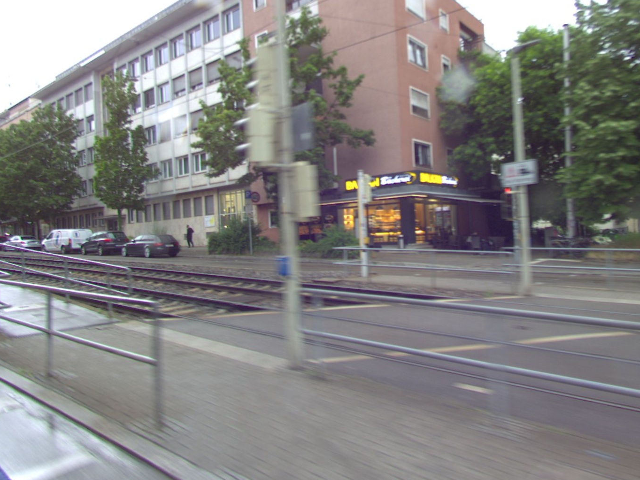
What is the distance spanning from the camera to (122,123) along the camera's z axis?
3714 cm

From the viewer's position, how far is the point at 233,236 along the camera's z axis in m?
26.4

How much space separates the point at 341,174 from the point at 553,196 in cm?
1202

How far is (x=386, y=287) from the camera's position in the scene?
1212cm

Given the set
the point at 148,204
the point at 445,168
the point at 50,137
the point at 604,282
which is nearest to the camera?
the point at 604,282

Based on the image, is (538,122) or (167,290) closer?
(167,290)

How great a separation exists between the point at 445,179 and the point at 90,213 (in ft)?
128

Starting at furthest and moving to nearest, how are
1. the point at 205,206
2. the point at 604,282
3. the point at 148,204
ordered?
the point at 148,204 → the point at 205,206 → the point at 604,282

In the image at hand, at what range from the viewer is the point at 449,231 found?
92.2 feet

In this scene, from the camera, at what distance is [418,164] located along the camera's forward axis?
27626mm

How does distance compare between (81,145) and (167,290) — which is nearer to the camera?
(167,290)

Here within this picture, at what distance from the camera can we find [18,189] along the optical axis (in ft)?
144

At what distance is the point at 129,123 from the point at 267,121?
1463 inches

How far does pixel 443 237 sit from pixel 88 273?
18.5 m

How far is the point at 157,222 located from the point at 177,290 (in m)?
29.1

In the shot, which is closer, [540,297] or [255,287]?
[540,297]

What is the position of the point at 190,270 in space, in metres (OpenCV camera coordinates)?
(-4.98, 1.14, 18.51)

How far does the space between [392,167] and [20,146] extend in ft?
120

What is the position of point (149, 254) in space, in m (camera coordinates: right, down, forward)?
(-10.10, 0.84, 28.53)

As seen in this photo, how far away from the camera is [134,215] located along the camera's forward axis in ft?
142

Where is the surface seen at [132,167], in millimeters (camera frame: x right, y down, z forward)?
(-14351, -5423, 36741)

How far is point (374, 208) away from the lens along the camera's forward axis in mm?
29308

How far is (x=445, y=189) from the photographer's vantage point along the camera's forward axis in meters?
24.2
